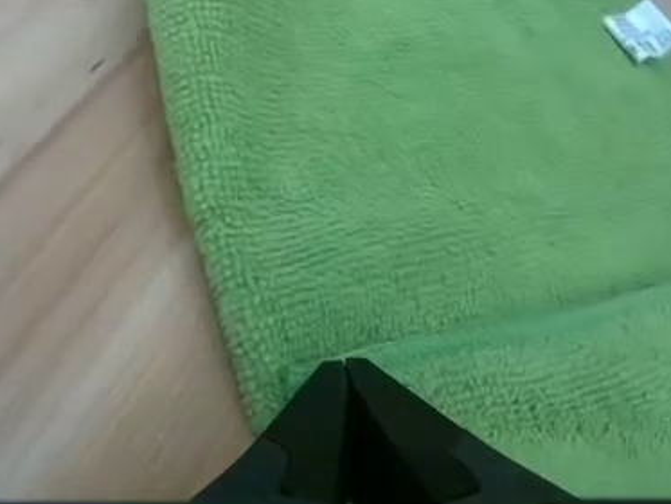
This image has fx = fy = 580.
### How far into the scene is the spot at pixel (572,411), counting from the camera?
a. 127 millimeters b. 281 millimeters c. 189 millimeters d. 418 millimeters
a

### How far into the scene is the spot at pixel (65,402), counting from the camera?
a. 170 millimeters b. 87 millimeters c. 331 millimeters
b

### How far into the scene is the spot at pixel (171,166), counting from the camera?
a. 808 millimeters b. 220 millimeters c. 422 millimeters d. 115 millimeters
d

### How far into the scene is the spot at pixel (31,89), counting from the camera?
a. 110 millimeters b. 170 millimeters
a

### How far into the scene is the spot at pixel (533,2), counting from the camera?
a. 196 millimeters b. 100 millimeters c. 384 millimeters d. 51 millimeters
a

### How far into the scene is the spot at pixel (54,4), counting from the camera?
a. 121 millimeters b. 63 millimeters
a

